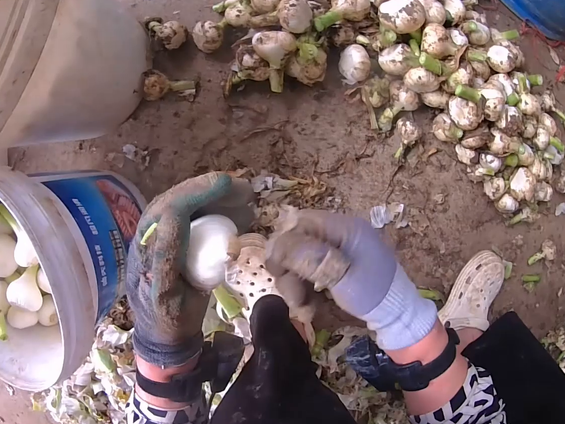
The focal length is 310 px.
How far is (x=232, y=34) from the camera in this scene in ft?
1.486

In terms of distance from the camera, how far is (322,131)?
50.2 cm

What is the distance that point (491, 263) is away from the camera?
0.495 metres

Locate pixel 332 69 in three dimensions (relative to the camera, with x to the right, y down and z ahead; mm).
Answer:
(86, -235, 470)

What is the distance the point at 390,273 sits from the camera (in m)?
0.213

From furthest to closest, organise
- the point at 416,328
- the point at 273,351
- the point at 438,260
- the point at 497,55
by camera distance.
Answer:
the point at 438,260
the point at 497,55
the point at 273,351
the point at 416,328

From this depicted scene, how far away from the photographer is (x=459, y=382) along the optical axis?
0.725 feet

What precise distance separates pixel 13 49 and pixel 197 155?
353 millimetres

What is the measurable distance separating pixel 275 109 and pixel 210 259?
1.161ft

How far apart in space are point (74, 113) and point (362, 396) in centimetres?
70.6

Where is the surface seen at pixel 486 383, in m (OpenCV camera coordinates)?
(0.213, 0.162, 0.226)

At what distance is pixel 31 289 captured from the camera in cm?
31.1

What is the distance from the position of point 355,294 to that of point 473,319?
0.433 m

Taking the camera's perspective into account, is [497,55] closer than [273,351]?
No

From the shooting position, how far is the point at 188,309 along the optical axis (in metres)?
0.208

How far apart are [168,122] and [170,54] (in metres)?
0.126

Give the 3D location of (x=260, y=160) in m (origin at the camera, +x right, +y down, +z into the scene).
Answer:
(-0.036, -0.084, 0.507)

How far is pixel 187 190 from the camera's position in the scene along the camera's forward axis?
193mm

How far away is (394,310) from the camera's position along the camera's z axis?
212 mm

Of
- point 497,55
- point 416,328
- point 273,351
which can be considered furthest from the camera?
point 497,55

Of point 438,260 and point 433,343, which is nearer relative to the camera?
point 433,343

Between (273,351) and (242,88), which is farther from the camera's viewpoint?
(242,88)

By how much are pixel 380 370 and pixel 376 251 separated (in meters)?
0.139
